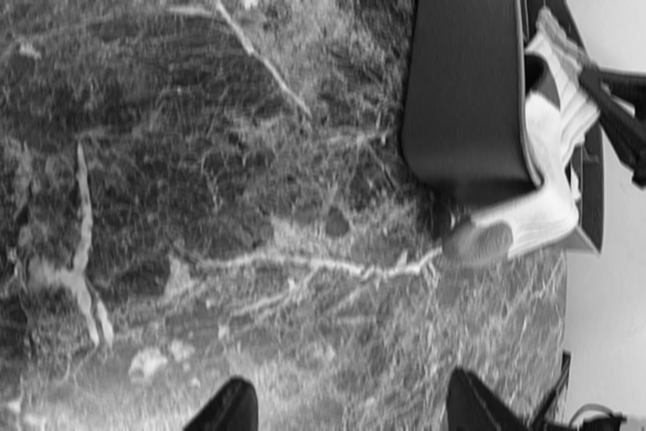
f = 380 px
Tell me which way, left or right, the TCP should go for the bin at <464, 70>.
right
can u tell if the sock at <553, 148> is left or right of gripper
right
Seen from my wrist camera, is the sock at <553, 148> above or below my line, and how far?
0.024 meters up
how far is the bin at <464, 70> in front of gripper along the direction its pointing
0.144 meters
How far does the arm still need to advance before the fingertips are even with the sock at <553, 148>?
0.142 meters
